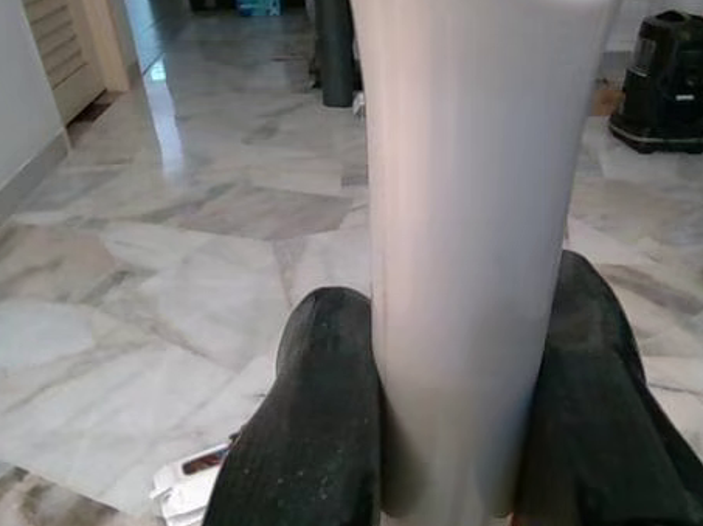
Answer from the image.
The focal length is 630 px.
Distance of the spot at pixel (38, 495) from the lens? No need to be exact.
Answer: 1000 mm
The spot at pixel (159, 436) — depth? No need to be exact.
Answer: 1085 mm
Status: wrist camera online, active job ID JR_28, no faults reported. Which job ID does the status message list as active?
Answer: JR_28
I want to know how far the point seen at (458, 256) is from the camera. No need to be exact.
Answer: 61 mm
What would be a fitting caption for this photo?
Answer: A gripper's dark fingers hold a pale cylinder above a marble floor.
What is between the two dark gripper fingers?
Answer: A tall, smooth, whitish cylinder is between them.
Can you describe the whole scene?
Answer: Two dark gripper fingers are closed around a tall, smooth, whitish cylinder in the foreground. Behind it is a shiny floor of irregular marble pieces in white, grey and brown. A louvered door stands at the upper left, and a black appliance-like object sits at the upper right.
